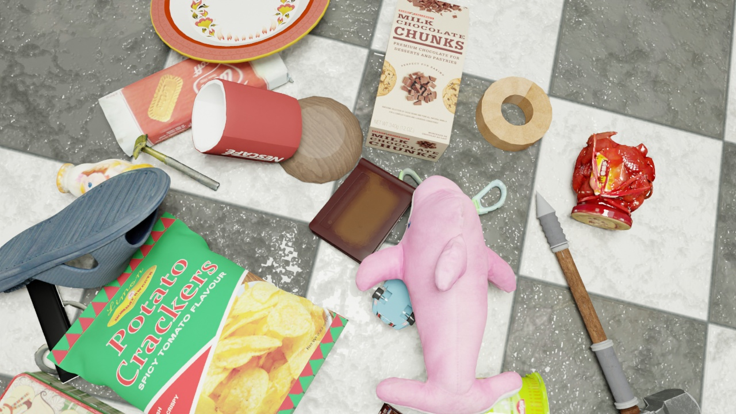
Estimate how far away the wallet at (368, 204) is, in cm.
64.1
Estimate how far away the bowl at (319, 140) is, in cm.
66.0
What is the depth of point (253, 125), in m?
0.578
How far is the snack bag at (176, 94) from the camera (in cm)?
65.5
